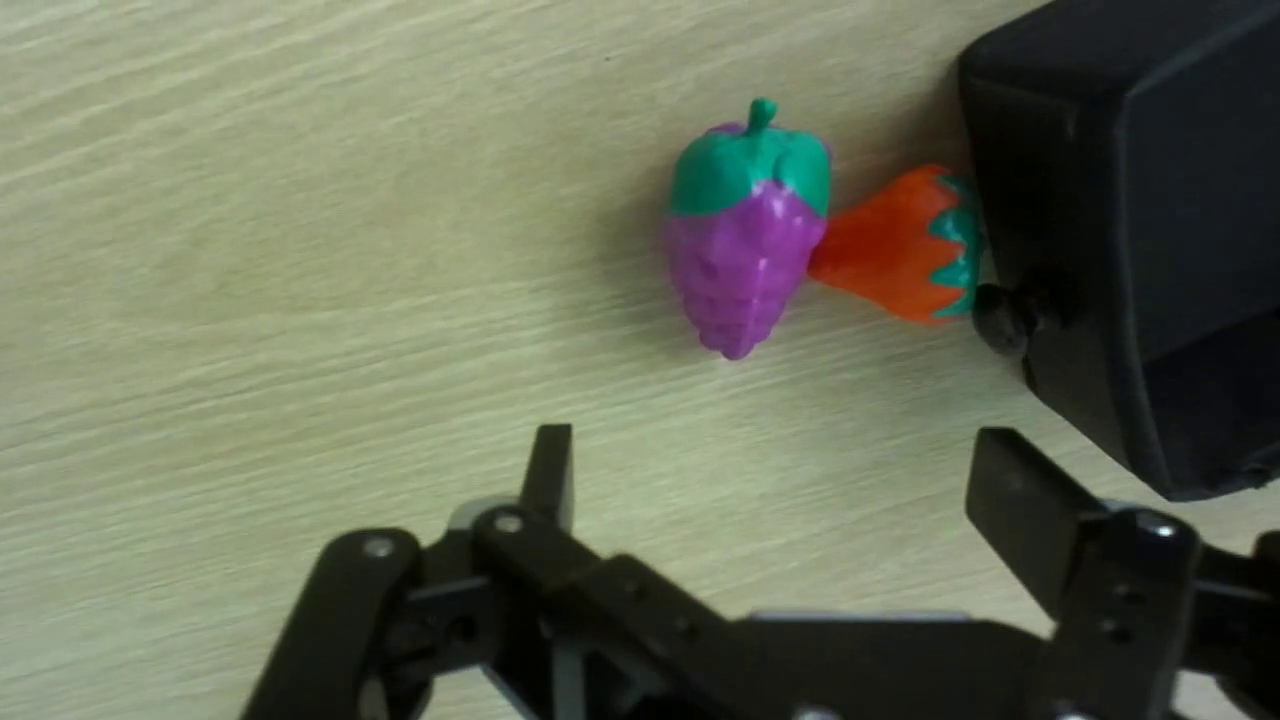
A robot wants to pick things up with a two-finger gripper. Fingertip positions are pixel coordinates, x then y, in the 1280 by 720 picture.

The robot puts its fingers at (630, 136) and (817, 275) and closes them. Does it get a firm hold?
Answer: Yes

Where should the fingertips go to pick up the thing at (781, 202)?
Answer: [[622, 201], [819, 253]]

